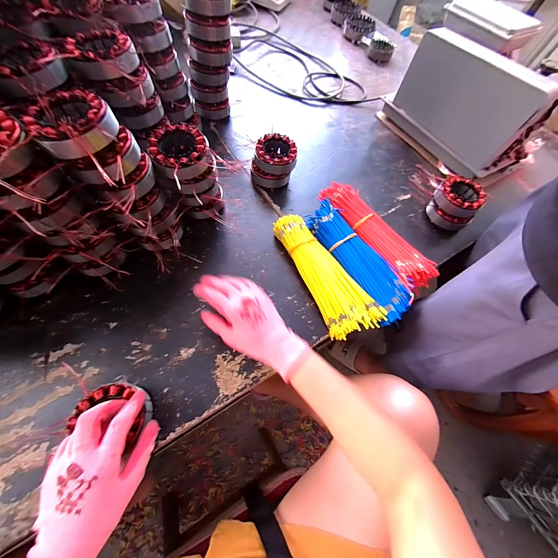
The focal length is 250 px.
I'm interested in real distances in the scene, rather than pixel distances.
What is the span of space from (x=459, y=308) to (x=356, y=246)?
0.183 metres

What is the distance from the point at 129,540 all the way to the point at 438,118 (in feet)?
4.445

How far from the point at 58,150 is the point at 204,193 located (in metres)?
0.199

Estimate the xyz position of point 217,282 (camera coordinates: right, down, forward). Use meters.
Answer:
(-0.091, 0.005, 0.368)

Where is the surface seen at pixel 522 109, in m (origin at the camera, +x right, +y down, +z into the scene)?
(0.455, -0.317, 0.467)

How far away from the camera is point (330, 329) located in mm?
411

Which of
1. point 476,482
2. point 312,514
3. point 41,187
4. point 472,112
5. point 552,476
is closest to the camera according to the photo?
point 41,187

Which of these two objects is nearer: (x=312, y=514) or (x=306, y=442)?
(x=312, y=514)

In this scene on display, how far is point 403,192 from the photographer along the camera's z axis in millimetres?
579

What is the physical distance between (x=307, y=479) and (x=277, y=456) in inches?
14.42

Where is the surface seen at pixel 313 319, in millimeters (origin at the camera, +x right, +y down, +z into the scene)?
(59, 69, 424)

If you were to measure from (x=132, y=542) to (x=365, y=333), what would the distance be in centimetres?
90.4

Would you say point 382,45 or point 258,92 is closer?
point 258,92

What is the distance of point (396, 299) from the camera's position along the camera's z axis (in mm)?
415

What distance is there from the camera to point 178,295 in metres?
0.426

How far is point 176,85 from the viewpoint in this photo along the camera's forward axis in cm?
50.3

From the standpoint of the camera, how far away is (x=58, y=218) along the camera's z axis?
1.037 feet

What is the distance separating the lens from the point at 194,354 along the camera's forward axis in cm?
38.4

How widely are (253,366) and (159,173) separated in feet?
1.076

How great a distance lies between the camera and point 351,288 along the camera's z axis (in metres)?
0.420

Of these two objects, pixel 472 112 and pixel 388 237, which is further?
pixel 472 112

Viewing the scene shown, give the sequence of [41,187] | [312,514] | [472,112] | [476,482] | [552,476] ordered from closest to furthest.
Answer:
[41,187] → [312,514] → [472,112] → [552,476] → [476,482]

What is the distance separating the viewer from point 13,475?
0.302 metres
